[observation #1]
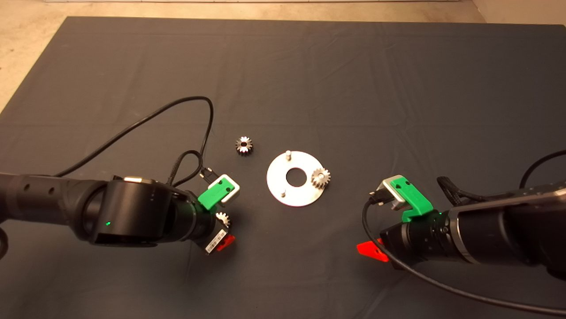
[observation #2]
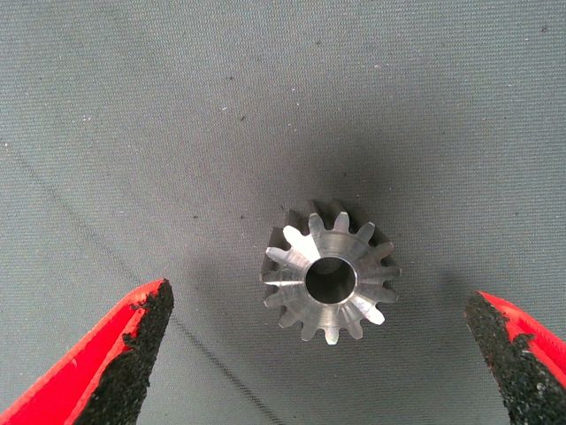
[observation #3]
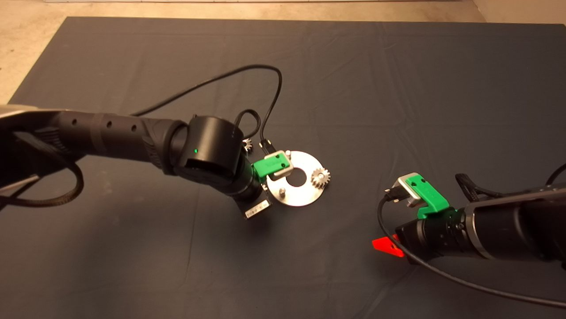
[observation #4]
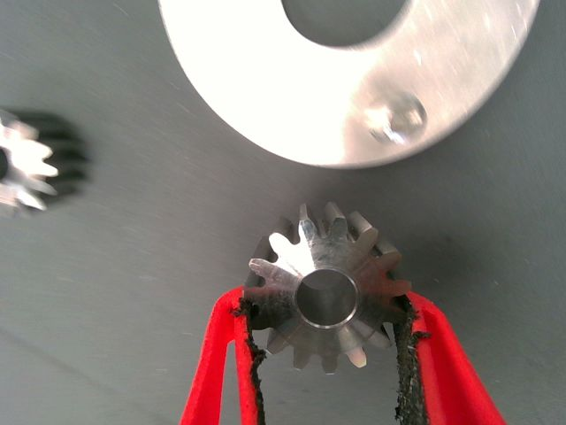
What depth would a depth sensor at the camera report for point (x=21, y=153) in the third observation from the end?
About 11.8cm.
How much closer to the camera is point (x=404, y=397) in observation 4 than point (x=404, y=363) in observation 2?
5.6cm.
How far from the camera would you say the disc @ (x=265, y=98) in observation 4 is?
About 13.5cm.
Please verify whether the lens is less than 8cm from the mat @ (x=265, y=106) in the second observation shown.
No.
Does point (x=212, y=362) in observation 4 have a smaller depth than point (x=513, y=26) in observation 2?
Yes.
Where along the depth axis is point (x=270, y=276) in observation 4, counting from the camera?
About 8.5cm.
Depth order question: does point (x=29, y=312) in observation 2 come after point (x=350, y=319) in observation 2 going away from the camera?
Yes.
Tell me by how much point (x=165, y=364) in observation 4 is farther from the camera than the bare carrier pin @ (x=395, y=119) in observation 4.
About 3.9cm.
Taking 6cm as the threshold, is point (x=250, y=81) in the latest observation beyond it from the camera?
Yes.
